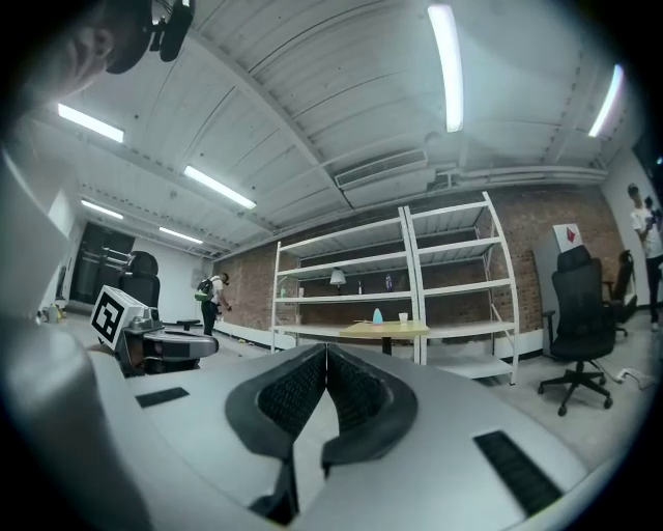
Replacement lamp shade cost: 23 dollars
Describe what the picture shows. A wide-angle view from above a gripper shows a room with white metal shelves against a brick wall, a small table, black office chairs and a few people.
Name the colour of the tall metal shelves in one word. White
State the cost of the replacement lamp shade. 23 dollars
What's the camera's distance to the spot at (384, 331)? Measure in cm. A rough figure will do. Tell me briefly. Estimated at 95 centimetres.
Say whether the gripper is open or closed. The gripper's jaws are closed, with their tips touching.
